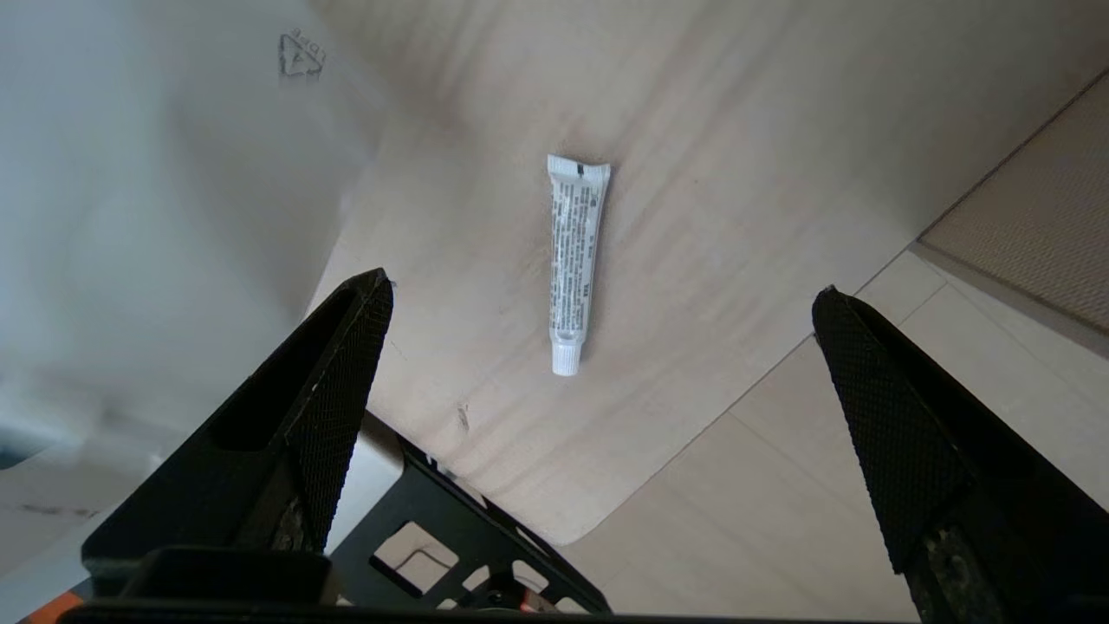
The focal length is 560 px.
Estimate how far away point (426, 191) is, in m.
0.187
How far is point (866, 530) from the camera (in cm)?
104.6
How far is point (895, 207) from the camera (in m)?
0.169
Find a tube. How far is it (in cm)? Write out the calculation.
Pixel: (573, 259)
Endpoints: (579, 161), (579, 365)
Size in pixels = 365 - 161 = 204 px
Actual size: about 6.9 cm
Depth = focal length * actual size / size in pixels = 560 * 6.9 / 204 = 18.9 cm
